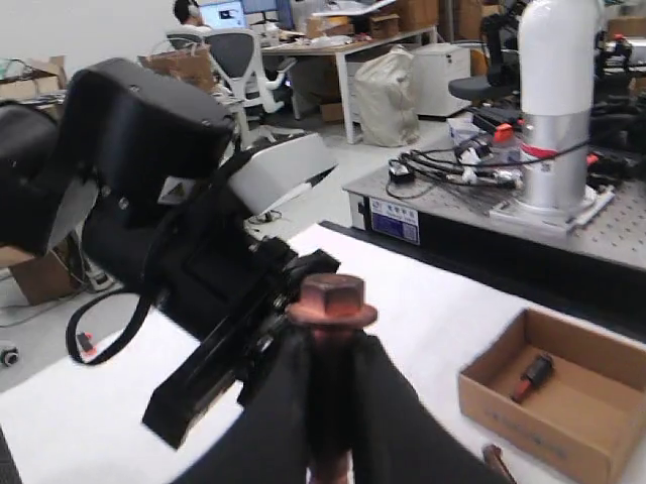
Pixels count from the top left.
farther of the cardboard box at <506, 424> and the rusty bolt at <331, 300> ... The cardboard box.
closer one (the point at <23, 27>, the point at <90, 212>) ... The point at <90, 212>.
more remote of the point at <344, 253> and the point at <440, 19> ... The point at <440, 19>.
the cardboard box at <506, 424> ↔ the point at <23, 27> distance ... 410.6 centimetres.
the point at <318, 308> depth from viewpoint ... 10.3 centimetres.
